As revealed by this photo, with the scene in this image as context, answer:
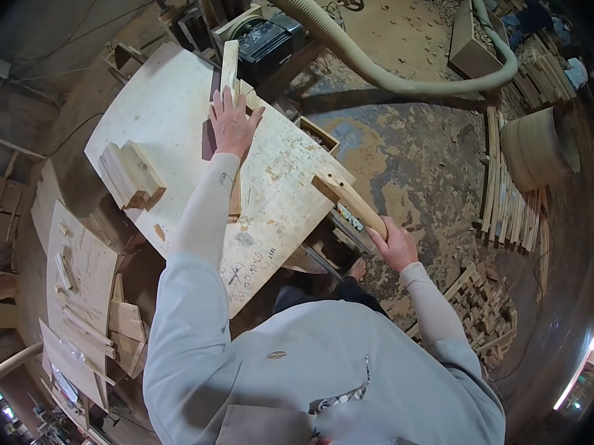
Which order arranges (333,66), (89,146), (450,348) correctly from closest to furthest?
(450,348) → (89,146) → (333,66)

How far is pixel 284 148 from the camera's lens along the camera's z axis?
1.820ft

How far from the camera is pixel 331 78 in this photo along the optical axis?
4.798 feet

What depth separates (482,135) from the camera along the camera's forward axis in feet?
4.945

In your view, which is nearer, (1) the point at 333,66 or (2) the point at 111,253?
(2) the point at 111,253

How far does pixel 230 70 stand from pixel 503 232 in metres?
2.264

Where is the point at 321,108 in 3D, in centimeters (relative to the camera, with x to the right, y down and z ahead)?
(18.0, -81.1, 147.4)

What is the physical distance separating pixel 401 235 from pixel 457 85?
6.218 ft

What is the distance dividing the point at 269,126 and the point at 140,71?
556mm

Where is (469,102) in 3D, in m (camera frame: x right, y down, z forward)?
(1.756, -1.209, 1.573)

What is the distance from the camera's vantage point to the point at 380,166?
4.909ft

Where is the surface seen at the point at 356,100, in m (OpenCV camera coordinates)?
(0.441, -0.883, 1.456)

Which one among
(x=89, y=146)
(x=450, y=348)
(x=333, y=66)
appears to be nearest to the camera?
(x=450, y=348)

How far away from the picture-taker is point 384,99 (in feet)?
4.566

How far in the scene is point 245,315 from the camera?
1.625m

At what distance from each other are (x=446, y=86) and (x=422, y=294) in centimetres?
186.2

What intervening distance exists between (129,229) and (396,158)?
1.735m

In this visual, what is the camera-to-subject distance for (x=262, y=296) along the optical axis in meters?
1.485

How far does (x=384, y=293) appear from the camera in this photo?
151.9 cm

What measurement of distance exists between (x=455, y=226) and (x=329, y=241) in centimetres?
136.1

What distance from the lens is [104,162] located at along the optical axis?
1.510 ft

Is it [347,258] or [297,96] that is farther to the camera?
[297,96]

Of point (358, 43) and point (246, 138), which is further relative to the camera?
point (358, 43)
